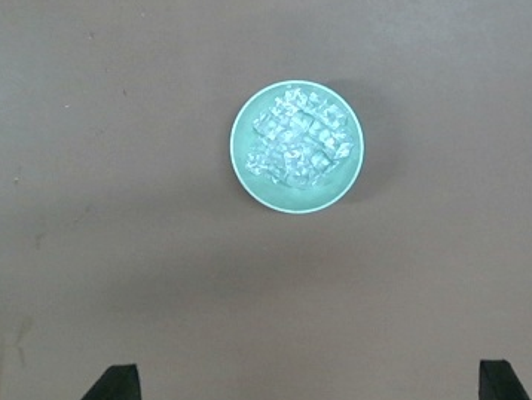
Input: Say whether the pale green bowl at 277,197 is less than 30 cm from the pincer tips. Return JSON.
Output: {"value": false}
